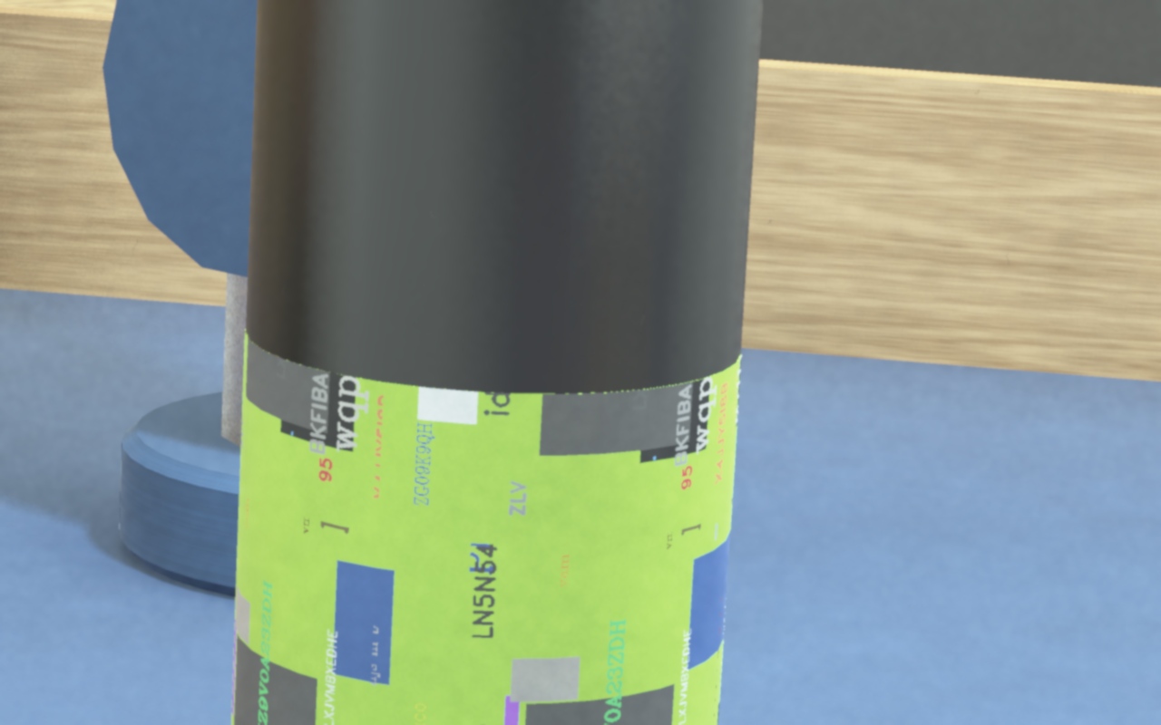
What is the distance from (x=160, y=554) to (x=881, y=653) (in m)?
0.206

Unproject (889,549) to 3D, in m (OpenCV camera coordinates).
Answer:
(0.094, 0.057, 1.162)

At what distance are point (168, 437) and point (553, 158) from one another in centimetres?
49.3

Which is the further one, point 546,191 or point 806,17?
point 806,17

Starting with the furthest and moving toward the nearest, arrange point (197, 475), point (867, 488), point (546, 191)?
point (867, 488)
point (197, 475)
point (546, 191)

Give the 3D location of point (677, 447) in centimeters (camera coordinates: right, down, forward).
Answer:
(1.7, 1.4, 65.3)

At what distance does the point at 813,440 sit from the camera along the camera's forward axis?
129.9cm

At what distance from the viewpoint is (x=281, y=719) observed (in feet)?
2.178

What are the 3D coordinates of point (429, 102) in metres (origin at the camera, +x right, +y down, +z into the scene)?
(-0.025, -0.043, 0.628)

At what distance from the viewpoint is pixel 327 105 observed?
63.7 cm

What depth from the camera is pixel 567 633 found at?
25.51 inches

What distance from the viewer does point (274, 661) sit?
2.178 ft

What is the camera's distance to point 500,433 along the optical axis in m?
0.638

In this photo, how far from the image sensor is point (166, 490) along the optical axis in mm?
1077

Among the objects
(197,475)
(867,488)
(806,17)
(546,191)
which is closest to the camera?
(546,191)

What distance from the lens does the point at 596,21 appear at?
626 millimetres

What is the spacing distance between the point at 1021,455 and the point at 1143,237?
0.508ft

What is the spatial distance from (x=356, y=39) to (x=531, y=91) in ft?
0.101

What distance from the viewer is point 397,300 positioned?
636 mm

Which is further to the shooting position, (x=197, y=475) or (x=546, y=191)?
(x=197, y=475)

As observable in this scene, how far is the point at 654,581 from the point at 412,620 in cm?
4.3

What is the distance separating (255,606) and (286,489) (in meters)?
0.025

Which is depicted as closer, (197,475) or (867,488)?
(197,475)
